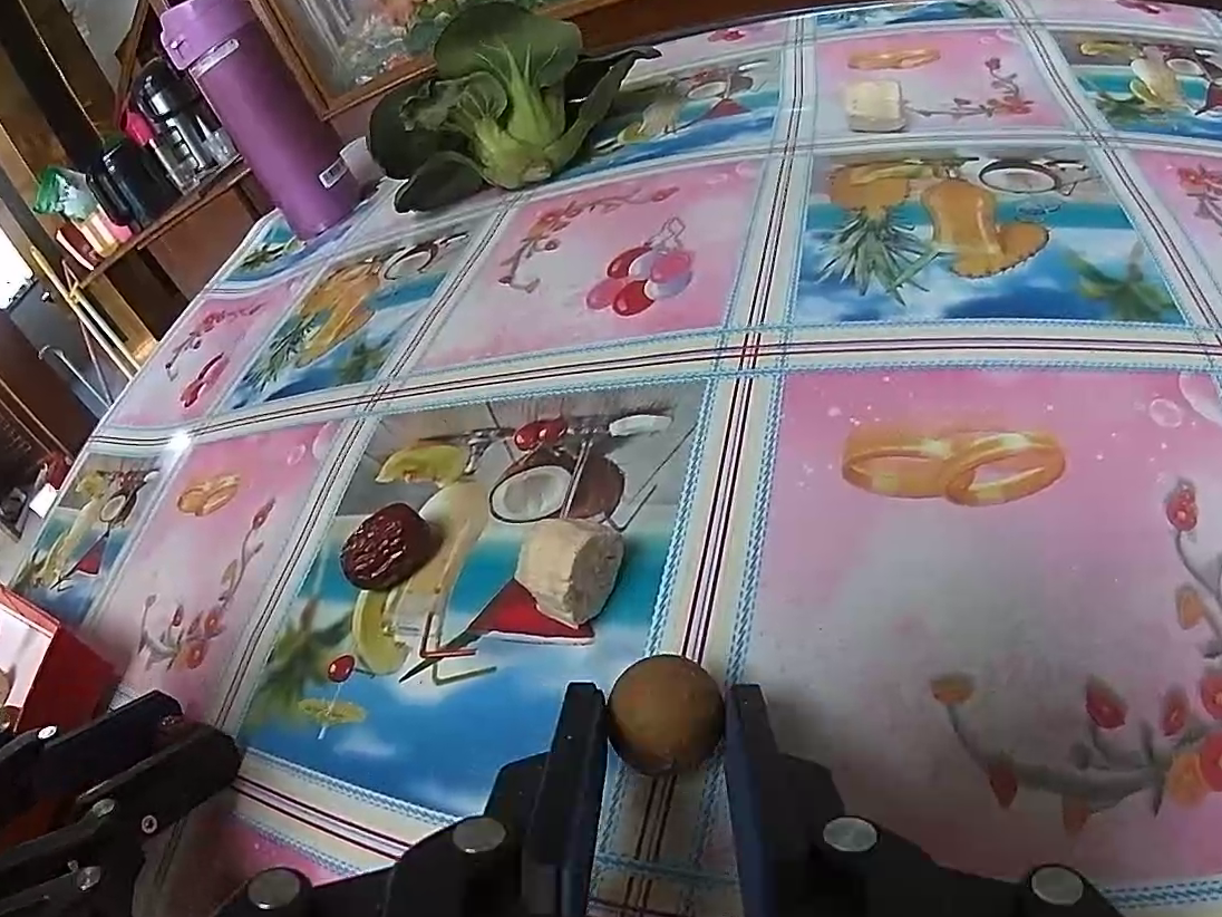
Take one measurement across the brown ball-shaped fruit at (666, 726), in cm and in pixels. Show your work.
Real span ≈ 2.1 cm
Edges: (666, 655), (666, 773)
Span in the image = 773 - 655 = 118 px
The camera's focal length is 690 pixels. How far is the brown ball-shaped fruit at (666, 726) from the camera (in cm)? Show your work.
Distance = focal length · real span / span in the image = 690 · 2.1 / 118 = 12.3 cm
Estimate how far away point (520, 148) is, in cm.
30.9
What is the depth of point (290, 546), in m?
0.214
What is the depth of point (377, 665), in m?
0.171
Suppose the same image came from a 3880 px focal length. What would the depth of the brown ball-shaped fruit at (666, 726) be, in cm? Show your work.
Distance = focal length · real span / span in the image = 3880 · 2.1 / 118 = 69.1 cm
